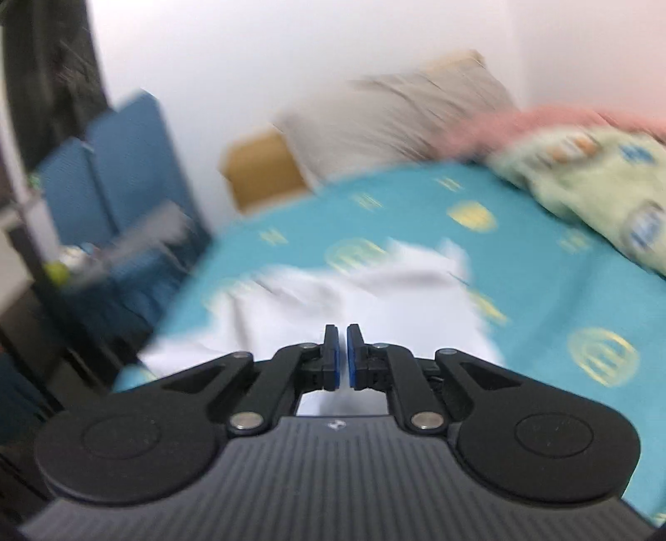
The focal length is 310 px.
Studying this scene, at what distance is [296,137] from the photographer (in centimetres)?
79.6

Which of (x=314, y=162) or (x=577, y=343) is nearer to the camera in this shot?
(x=577, y=343)

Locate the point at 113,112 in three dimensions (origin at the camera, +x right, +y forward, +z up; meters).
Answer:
(-0.847, 0.833, 0.549)

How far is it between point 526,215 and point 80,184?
1477mm

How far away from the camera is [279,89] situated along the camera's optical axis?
87.8cm

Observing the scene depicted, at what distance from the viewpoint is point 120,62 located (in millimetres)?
773

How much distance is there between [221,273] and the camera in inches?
20.72

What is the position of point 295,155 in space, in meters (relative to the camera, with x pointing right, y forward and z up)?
(-0.120, 0.815, 0.282)

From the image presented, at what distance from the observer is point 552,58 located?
0.637 metres

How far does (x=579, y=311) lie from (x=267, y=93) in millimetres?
993

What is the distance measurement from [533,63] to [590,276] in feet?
3.009

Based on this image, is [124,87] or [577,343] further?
[124,87]

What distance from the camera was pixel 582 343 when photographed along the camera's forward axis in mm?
219

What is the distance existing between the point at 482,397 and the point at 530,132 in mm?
546

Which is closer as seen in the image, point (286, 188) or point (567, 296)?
point (567, 296)

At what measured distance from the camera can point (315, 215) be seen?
61.6 centimetres

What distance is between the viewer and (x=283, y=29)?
30.73 inches

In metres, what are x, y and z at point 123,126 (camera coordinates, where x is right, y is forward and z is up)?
(-0.802, 0.865, 0.489)

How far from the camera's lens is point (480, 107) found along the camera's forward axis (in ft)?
2.338

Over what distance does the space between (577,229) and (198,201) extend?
1.140m

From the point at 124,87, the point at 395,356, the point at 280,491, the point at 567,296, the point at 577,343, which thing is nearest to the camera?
the point at 280,491

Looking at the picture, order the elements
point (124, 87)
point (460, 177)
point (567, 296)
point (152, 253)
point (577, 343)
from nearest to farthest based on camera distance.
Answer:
point (577, 343) < point (567, 296) < point (460, 177) < point (152, 253) < point (124, 87)

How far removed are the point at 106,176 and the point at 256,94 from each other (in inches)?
26.83
